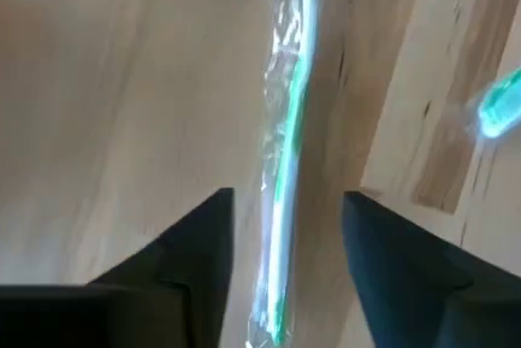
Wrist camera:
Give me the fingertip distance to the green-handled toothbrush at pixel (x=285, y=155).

approximately 2.2 inches

